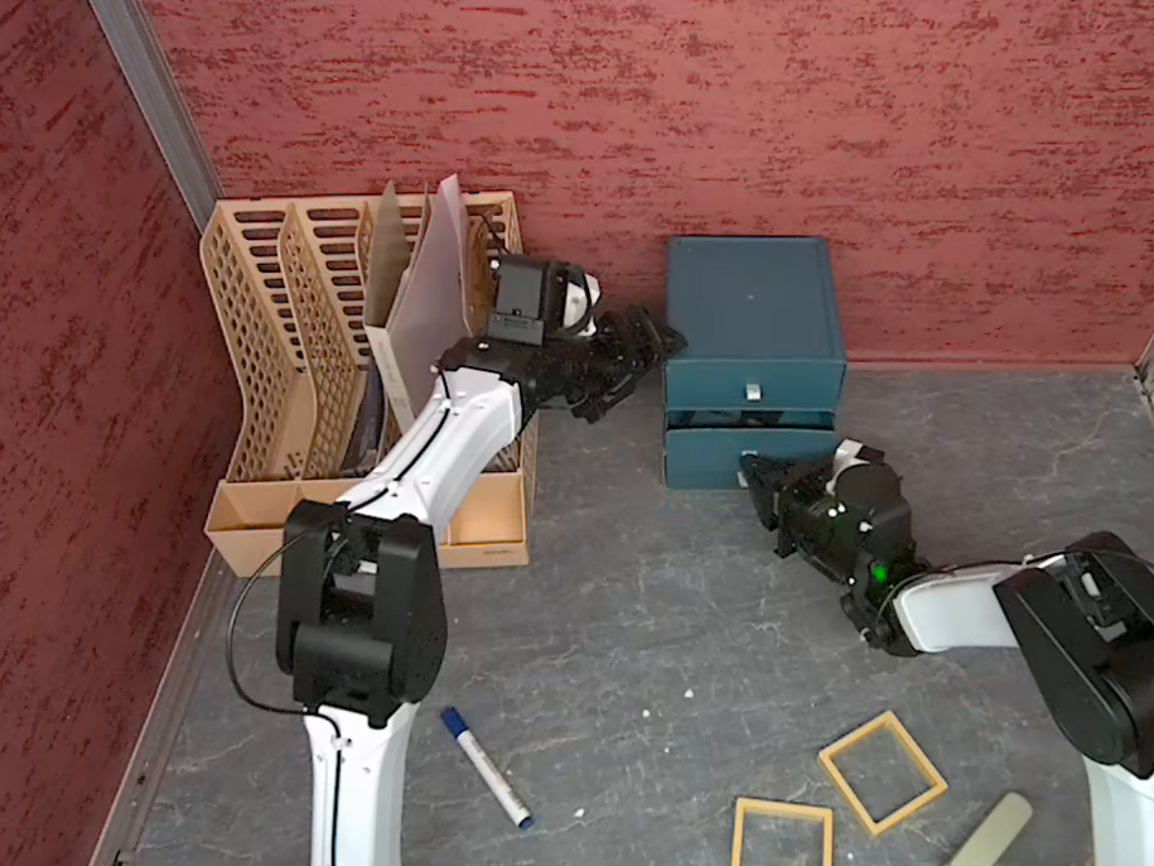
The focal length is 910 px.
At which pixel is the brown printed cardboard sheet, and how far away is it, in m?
(391, 239), 0.986 m
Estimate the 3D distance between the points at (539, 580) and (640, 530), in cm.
12.9
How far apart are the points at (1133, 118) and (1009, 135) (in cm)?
13.2
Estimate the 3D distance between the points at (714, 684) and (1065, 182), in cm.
69.4
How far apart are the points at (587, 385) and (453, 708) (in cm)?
35.8
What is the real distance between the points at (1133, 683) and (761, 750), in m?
0.43
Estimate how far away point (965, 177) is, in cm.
104.7
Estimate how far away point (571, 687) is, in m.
0.94
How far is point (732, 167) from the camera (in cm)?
103.4
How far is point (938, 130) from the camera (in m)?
1.00
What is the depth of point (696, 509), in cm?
109.0
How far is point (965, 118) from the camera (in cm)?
98.9
